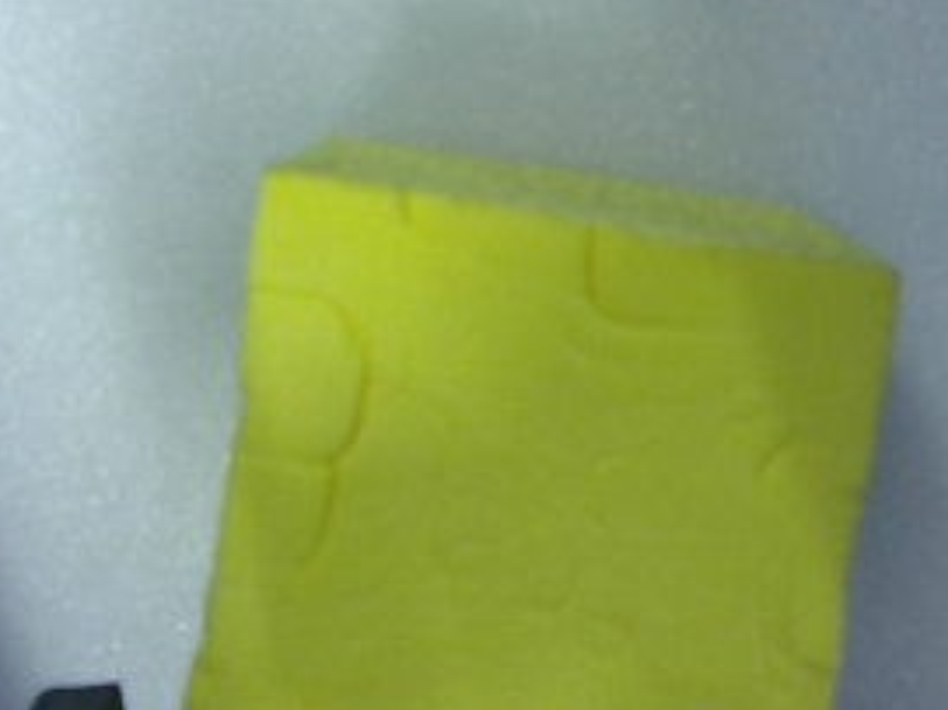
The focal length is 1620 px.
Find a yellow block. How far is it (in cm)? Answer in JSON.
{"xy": [547, 561], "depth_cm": 15.6}
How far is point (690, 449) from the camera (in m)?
0.156
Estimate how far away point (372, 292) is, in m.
0.156
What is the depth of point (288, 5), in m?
0.216
